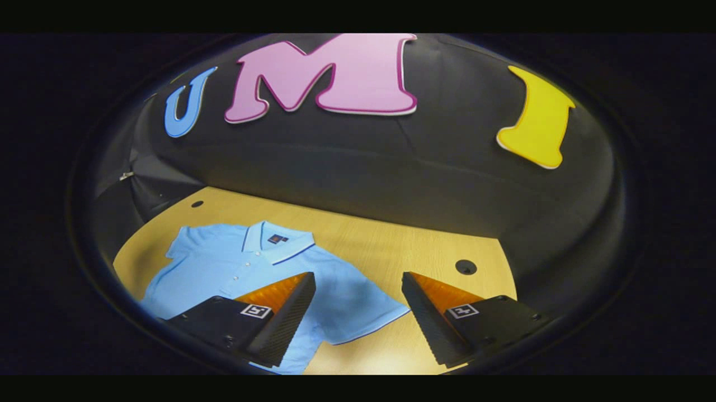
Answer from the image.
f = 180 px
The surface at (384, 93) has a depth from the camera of 224 mm.
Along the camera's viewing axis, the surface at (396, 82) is 204 mm out.
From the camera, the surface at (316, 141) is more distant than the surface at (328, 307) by 70 mm.
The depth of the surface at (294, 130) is 307 mm.
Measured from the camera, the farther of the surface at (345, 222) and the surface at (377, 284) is the surface at (345, 222).
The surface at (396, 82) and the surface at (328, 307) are 426 mm apart.
